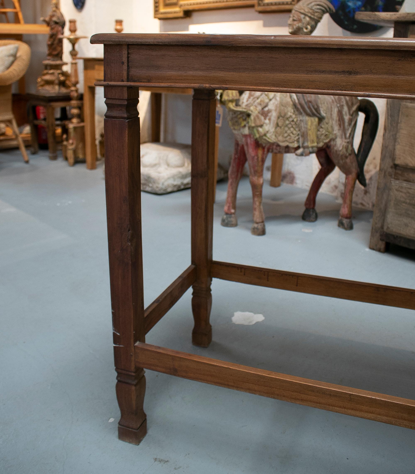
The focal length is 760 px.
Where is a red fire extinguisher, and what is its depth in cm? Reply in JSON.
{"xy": [42, 127], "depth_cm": 465.1}
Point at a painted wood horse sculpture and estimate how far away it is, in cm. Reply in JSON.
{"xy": [288, 136], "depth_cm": 289.2}
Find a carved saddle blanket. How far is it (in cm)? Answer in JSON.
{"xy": [276, 117], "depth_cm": 285.8}
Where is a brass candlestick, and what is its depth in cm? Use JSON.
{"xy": [75, 105], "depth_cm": 409.5}
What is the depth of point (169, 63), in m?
1.72
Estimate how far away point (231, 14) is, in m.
3.63
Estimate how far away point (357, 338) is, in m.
2.27
